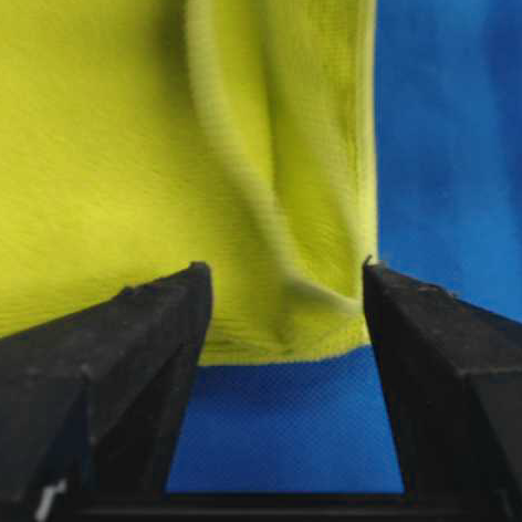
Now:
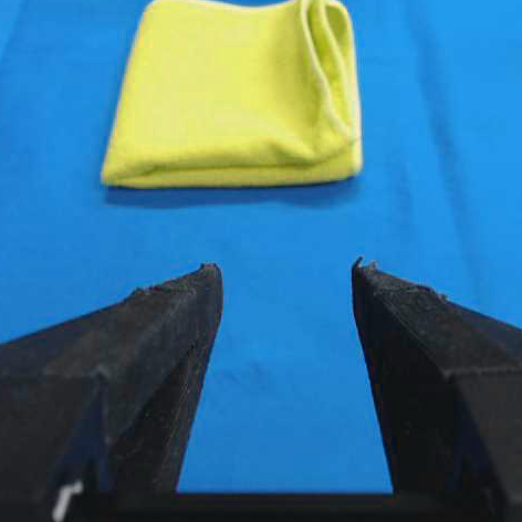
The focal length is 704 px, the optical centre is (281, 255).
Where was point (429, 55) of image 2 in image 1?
out of view
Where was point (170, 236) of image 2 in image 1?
hidden
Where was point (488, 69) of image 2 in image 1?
out of view
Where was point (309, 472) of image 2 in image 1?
out of view
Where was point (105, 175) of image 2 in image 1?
out of view
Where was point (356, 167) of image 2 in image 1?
hidden
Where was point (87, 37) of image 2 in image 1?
out of view
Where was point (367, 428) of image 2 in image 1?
out of view
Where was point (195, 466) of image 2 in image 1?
out of view
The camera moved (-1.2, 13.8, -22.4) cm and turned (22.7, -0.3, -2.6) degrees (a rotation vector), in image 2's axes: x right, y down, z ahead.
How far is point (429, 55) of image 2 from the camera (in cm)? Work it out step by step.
In image 1: out of view, so can't triangulate
Estimated depth ≈ 45.7 cm
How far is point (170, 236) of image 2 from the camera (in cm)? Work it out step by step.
In image 1: hidden, so can't triangulate
Estimated depth ≈ 37.4 cm
